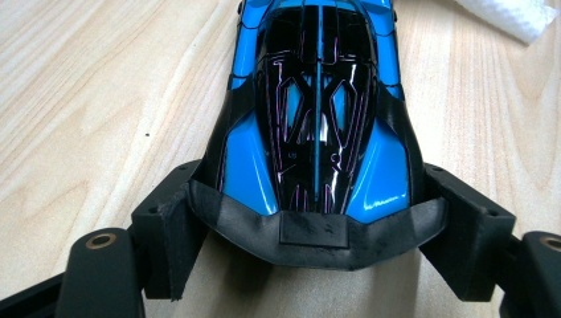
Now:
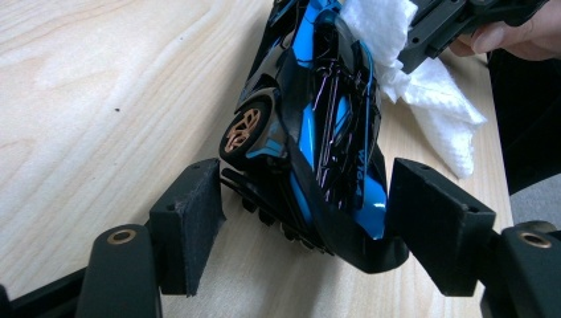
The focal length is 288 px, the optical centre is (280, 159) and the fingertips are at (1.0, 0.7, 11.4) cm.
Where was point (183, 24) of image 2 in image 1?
[194, 29]
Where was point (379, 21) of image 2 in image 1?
out of view
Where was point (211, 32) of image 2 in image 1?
[222, 27]
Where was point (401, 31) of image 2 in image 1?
out of view
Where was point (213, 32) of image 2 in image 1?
[225, 26]
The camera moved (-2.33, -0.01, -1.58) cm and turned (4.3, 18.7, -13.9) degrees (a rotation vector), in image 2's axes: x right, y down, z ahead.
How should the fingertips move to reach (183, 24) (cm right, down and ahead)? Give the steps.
In image 1: (194, 29)
Lens distortion: small
Corrected for the turn = (194, 29) rotated by (-4.3, -18.7, 13.9) degrees = (121, 7)
Shift in x = 121 - 183 = -62 px
Pixels from centre = 121 - 280 = -159 px
Depth = (focal length * move right - pixels from centre * move ahead) / shift = (288 * (-2.33) - (-159) * (-1.58)) / (-62) = (-671.04 - 251.22) / (-62) = -922.26 / (-62) = 14.9 cm
Right of the camera = (x - centre x) * depth / focal length = (183 - 280) * 14.9 / 288 = -5.0 cm
Down from the camera = (y - centre y) * depth / focal length = (24 - 159) * 14.9 / 288 = -7.0 cm
Offset = (right, down, depth) - fingertips = (-5.0, -7.0, 14.9) - (1.0, 0.7, 11.4) = (-6.0, -7.7, 3.5) cm
Between the fingers? no
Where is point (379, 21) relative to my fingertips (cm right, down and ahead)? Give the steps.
In image 1: out of view, so can't triangulate
Depth: about 12.1 cm
Right of the camera = (x - centre x) * depth / focal length = (379 - 280) * 12.1 / 288 = 4.2 cm
Down from the camera = (y - centre y) * depth / focal length = (21 - 159) * 12.1 / 288 = -5.8 cm
Offset = (right, down, depth) - fingertips = (4.2, -5.8, 12.1) - (1.0, 0.7, 11.4) = (3.2, -6.5, 0.7) cm
Between the fingers? no
